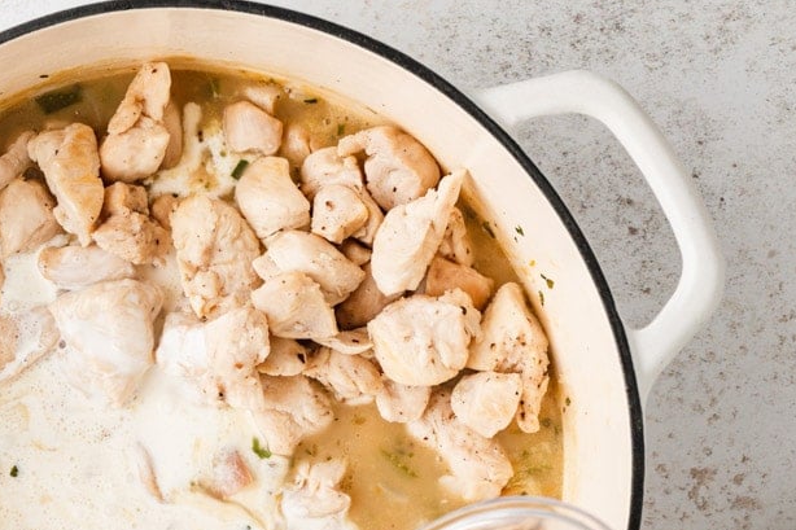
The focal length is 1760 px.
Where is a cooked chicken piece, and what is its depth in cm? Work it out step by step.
Location: (515, 351)
Opposite edges: (499, 288), (536, 430)
Apparent size = √((536 - 499)² + (430 - 288)²) = 147 px
Real size ≈ 4.5 cm
Depth = focal length · real size / apparent size = 1760 · 4.5 / 147 = 53.9 cm
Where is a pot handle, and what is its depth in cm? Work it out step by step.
Location: (663, 187)
Opposite edges: (563, 71), (703, 323)
Apparent size = √((703 - 563)² + (323 - 71)²) = 288 px
Real size ≈ 7.9 cm
Depth = focal length · real size / apparent size = 1760 · 7.9 / 288 = 48.3 cm
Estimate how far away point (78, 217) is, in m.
0.525
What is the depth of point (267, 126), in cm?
53.6
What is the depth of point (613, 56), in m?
0.547
